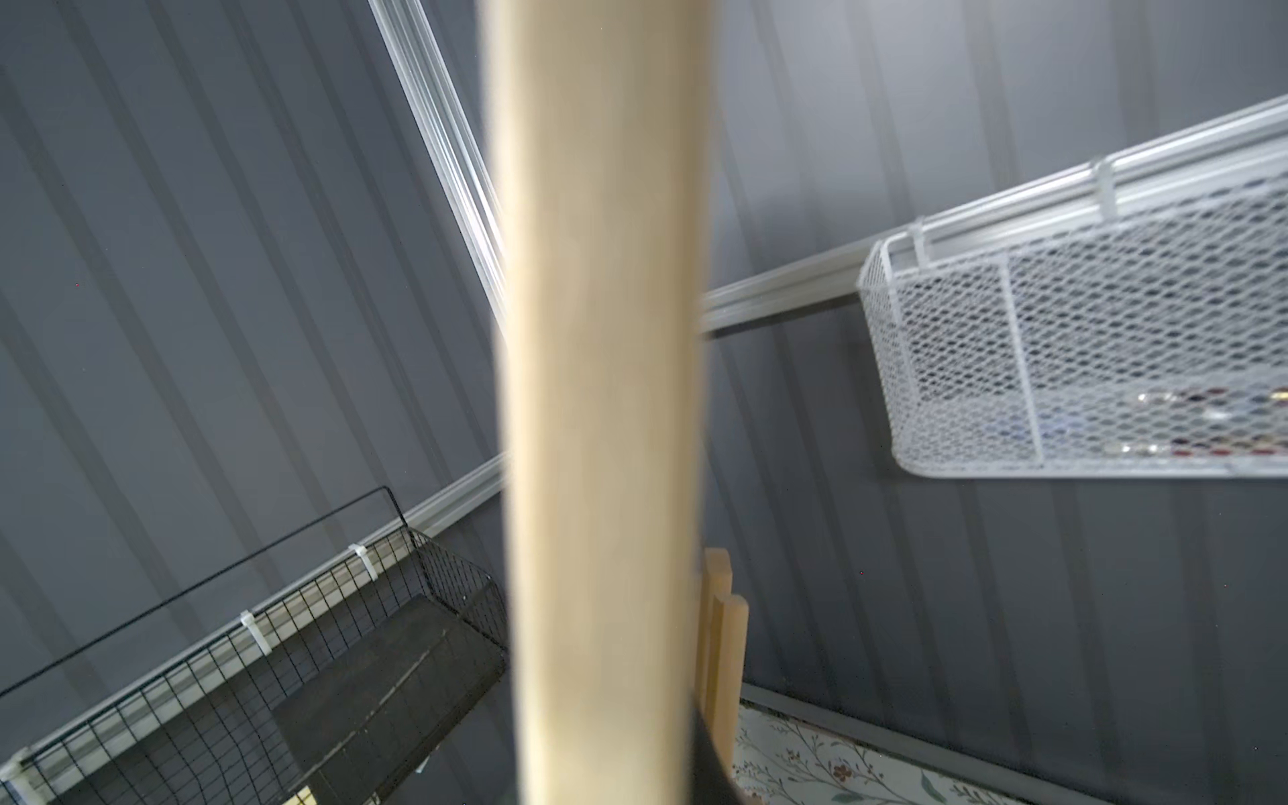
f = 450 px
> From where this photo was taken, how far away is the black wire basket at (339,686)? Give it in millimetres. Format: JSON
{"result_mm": 365}
